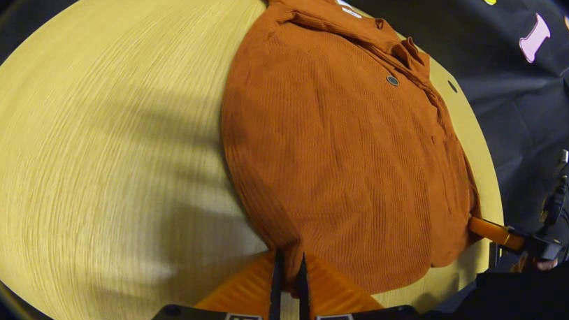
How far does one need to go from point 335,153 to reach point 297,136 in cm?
3.5

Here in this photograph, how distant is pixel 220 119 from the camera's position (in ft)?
0.508

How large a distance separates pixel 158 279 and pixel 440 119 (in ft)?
1.416

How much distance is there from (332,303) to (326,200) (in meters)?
0.088

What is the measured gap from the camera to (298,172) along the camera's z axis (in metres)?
0.158

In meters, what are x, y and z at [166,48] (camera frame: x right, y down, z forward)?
(-0.106, -0.112, 0.155)

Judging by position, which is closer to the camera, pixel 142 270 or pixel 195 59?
pixel 142 270

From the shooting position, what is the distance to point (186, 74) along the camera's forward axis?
6.05 inches

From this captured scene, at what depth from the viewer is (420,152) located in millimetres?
233

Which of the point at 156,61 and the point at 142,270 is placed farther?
the point at 156,61

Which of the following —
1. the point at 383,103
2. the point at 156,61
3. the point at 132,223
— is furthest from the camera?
the point at 383,103

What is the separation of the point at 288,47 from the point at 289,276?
0.235m

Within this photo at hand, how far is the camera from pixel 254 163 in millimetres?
149

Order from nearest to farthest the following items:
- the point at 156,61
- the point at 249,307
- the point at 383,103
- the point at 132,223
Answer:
1. the point at 249,307
2. the point at 132,223
3. the point at 156,61
4. the point at 383,103

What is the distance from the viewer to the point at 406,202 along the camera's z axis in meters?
0.187

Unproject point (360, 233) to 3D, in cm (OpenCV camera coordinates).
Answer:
(5.8, 6.4, 15.8)

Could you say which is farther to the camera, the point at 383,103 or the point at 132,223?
the point at 383,103

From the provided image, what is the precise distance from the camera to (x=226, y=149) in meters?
0.144

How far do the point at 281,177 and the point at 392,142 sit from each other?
0.134 metres

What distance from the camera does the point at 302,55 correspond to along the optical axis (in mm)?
213

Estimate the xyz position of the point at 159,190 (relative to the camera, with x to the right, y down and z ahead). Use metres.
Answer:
(-0.076, 0.020, 0.119)

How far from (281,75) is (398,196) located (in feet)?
0.547

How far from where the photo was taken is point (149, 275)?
96mm
